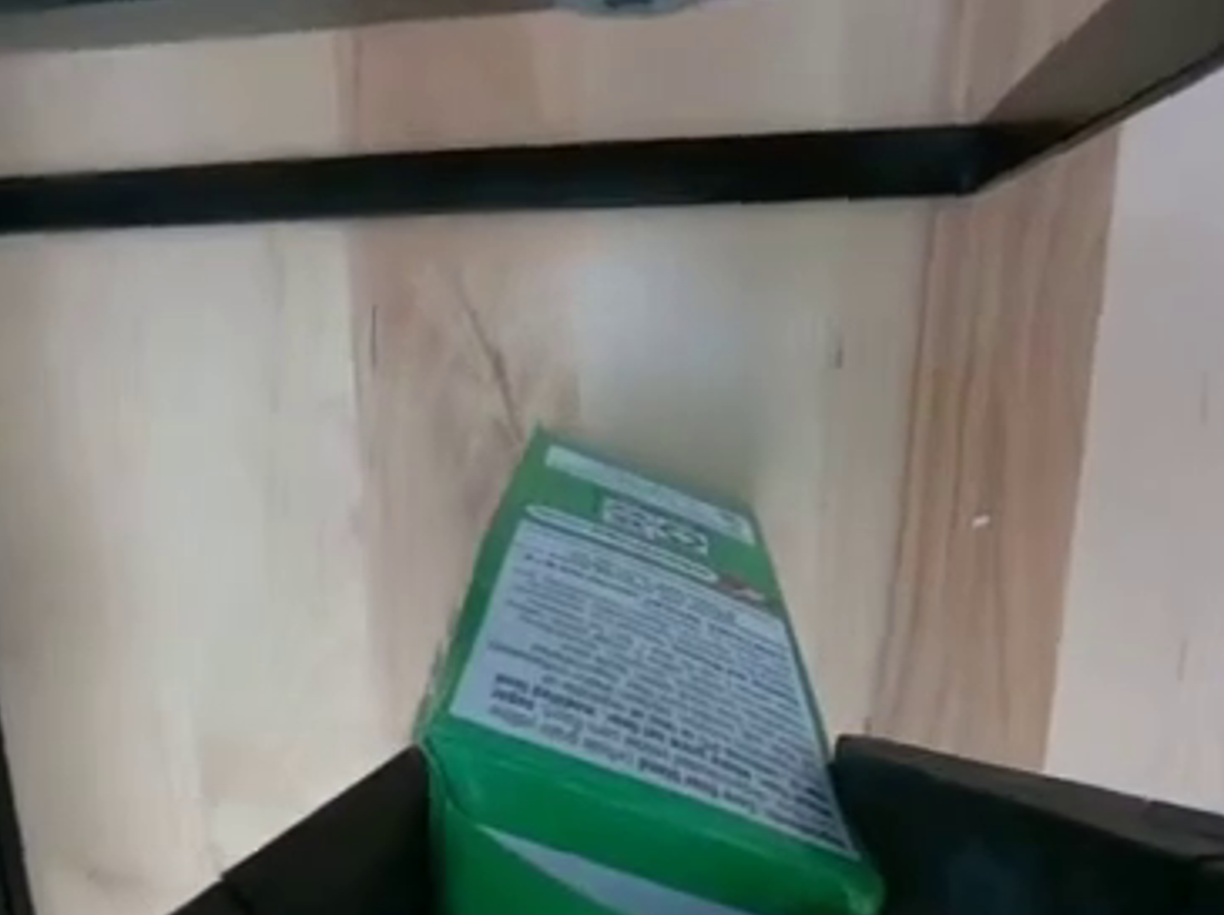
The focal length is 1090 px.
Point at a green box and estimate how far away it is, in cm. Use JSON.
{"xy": [655, 879], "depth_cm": 8.8}
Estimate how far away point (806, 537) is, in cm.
20.1
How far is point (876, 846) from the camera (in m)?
0.092
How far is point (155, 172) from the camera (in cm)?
21.3
